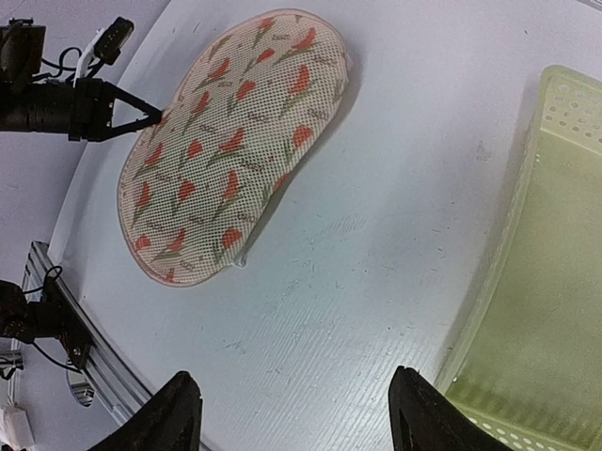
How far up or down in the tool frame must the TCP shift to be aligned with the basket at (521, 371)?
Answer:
4.7 in down.
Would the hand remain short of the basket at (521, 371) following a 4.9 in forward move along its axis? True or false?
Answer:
False.
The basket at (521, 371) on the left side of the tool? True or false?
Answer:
False.
